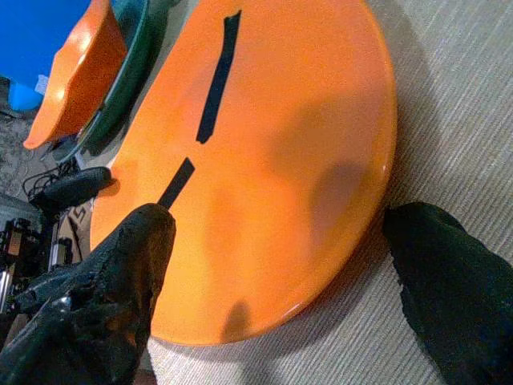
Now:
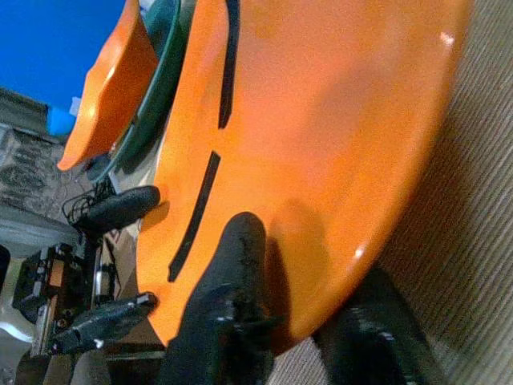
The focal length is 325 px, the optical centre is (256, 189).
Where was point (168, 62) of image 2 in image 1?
[137, 54]
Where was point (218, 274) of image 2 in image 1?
on the gripper
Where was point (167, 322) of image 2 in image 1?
hidden
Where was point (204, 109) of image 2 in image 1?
[167, 104]
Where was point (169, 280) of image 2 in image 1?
hidden
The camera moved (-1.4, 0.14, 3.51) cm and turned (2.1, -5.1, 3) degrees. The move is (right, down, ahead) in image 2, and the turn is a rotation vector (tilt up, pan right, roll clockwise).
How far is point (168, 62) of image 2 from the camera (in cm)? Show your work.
Match in image 1: (137, 54)
Lens distortion: small
With the camera's turn undone = (137, 54) rotated by (-2.1, 5.1, -3) degrees = (164, 77)
Parallax in y = 77 - 62 = 15 px
Pixels from centre = 77 - 189 = -112 px
Depth = (focal length × move down - pixels from centre × move ahead) / parallax = (325 × 0.14 - (-112) × 3.51) / 15 = (45.5 - (-393.12)) / 15 = 438.62 / 15 = 29.2 cm
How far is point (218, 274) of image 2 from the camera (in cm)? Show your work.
Match in image 1: it moves with the camera, so can't triangulate
Depth by eye ≈ 6.7 cm
